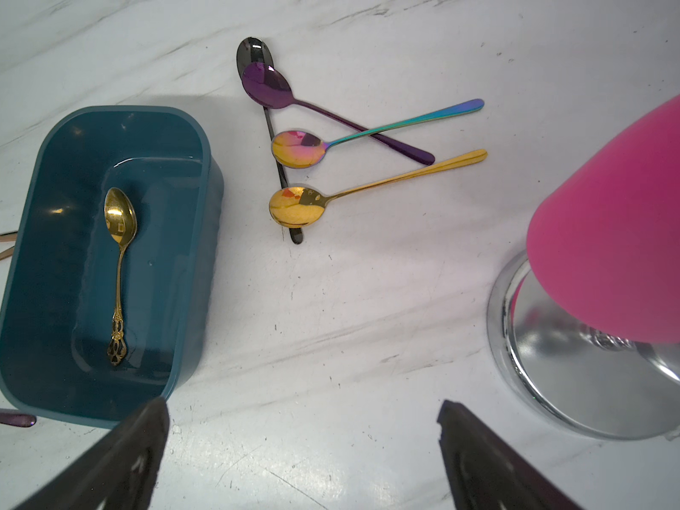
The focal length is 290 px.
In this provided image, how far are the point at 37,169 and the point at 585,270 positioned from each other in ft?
1.271

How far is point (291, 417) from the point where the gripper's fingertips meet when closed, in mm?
184

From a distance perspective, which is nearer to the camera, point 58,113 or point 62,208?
point 62,208

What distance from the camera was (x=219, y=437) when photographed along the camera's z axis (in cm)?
24.9

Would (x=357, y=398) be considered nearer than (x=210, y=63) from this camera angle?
Yes

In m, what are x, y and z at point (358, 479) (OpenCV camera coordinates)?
(0.014, 0.178, 0.247)

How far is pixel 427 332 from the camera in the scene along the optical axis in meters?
0.267

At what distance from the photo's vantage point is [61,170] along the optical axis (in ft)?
0.774

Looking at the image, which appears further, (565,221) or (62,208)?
(62,208)

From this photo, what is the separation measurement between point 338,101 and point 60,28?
0.374 m

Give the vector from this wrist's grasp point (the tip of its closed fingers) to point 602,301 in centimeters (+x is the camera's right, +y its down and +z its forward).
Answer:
(12.3, -3.2, 4.4)

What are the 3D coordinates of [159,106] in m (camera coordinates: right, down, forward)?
(-0.158, -0.121, 0.229)

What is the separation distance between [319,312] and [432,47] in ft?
0.915

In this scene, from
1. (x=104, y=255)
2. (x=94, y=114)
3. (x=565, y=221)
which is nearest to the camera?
(x=565, y=221)

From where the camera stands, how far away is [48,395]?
0.675ft

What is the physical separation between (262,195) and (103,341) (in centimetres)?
21.0

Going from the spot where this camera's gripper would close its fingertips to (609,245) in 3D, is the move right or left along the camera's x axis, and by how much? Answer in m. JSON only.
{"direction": "right", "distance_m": 0.113}

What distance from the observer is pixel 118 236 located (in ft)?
0.851

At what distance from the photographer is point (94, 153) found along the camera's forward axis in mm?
256

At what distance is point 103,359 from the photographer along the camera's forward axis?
253mm

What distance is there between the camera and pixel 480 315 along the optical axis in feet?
0.887

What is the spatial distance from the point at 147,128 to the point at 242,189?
10.1cm

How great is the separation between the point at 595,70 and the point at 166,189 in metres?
0.437

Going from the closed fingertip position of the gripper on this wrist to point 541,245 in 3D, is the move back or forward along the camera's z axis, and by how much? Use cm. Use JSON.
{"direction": "forward", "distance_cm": 6.3}

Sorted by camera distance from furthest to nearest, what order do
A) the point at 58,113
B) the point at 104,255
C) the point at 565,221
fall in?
the point at 58,113 → the point at 104,255 → the point at 565,221

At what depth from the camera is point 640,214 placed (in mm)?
110

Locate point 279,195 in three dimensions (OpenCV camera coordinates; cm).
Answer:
(-5.7, -5.2, 25.9)
